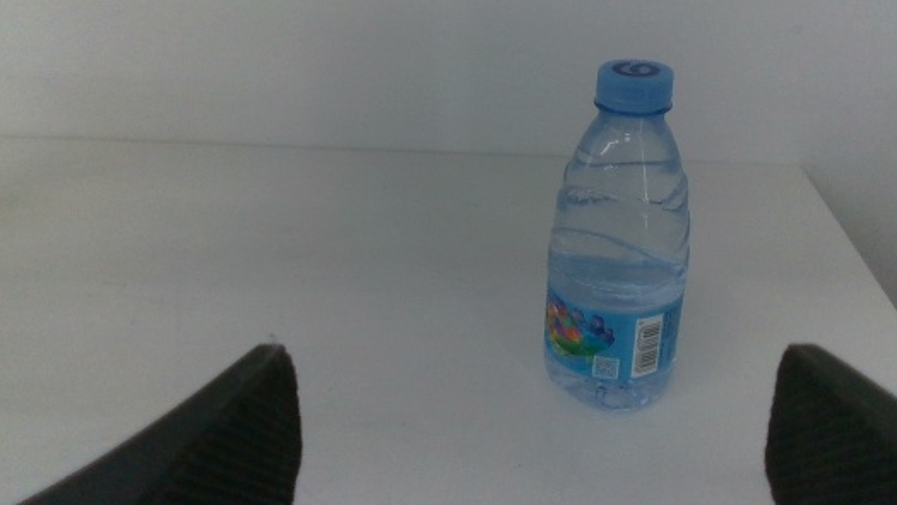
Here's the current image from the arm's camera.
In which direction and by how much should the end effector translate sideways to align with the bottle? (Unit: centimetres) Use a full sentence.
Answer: Taken left-right from the claw, the bottle is located 4.8 cm to the right.
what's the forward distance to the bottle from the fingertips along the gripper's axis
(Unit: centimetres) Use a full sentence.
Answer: The approach depth from the fingertips to the bottle is about 21.3 cm.
